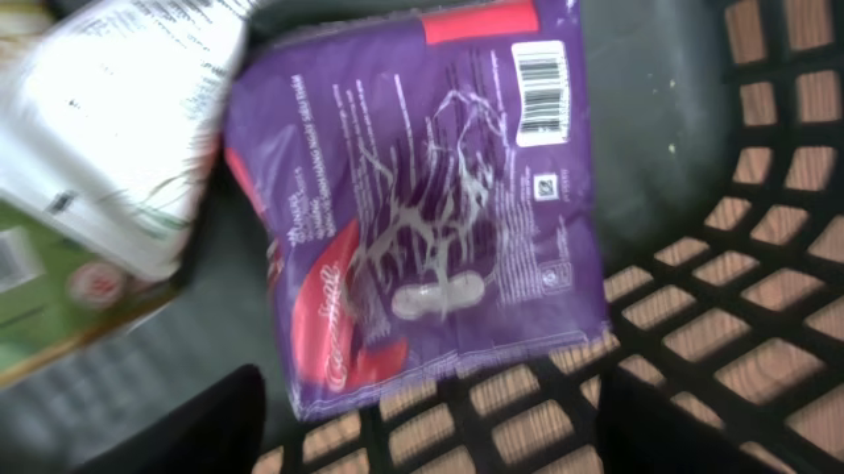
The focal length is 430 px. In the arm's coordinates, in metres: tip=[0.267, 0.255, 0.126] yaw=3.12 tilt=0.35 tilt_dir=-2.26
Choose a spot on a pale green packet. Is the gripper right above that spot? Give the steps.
Pale green packet: pixel (69, 294)
Spot straight below the gripper: (389, 317)
Error right in the picture ≈ -0.095 m
Error up in the picture ≈ 0.009 m
Picture right, in the arm's axes = (cos(yaw), sin(yaw)) = (cos(3.12), sin(3.12)) = (-1.000, 0.022)
Picture up, in the arm's axes = (-sin(yaw), cos(yaw)) = (-0.022, -1.000)
Move = error right × picture right + error up × picture up = -0.095 × (-1.000, 0.022) + 0.009 × (-0.022, -1.000) = (0.095, -0.011) m
New position = tip + move = (0.267, 0.255) + (0.095, -0.011) = (0.362, 0.244) m
Distance to move = √(0.095² + (-0.011)²) = 0.096 m
Lined up (within 0.02 m)? 0.096 ≥ 0.02, so no
